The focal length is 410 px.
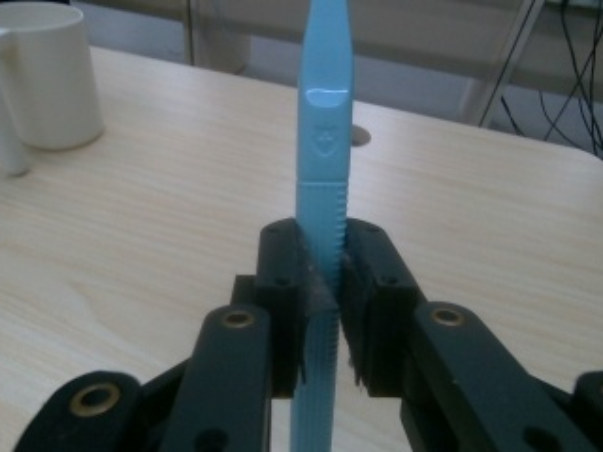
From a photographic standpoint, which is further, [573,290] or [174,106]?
[174,106]

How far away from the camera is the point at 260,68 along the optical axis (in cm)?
200.9

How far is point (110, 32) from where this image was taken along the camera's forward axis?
1932 mm

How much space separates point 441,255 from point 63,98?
0.31 metres

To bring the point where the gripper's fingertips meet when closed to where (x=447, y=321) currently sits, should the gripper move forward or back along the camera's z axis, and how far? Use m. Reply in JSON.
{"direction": "back", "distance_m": 0.042}

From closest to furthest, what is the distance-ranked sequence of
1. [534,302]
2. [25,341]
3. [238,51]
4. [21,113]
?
[25,341]
[534,302]
[21,113]
[238,51]

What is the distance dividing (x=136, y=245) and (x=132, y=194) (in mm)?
57

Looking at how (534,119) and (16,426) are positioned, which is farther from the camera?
(534,119)

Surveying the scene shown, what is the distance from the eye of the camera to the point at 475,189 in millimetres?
360

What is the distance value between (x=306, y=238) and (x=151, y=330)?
0.17 m

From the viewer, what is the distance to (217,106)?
1.412ft

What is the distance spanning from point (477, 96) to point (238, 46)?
103.2 cm

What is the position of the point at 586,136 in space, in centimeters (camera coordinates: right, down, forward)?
(122.2, -38.4, 180.2)

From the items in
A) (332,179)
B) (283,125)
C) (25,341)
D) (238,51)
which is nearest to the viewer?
(332,179)

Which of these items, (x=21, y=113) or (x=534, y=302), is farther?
(x=21, y=113)

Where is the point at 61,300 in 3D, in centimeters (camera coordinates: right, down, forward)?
(-13.8, 4.3, 22.8)

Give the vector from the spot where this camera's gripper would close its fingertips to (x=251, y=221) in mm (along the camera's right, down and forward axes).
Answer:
(-40, -10, 184)

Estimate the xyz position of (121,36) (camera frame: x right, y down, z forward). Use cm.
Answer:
(-87.0, -91.6, 192.8)

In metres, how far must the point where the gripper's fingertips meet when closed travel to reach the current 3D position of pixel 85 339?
0.16

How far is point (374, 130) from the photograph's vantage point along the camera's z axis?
42.4 cm

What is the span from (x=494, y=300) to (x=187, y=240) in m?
0.20

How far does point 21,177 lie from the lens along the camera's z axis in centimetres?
30.6

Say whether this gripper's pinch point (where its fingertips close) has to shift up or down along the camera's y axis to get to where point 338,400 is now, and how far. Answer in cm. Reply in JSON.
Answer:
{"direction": "down", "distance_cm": 8.0}

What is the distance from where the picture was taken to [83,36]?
1.006 ft

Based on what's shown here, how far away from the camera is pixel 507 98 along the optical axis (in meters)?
1.94

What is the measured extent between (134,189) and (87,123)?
84 millimetres

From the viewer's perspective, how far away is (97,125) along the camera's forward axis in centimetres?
35.1
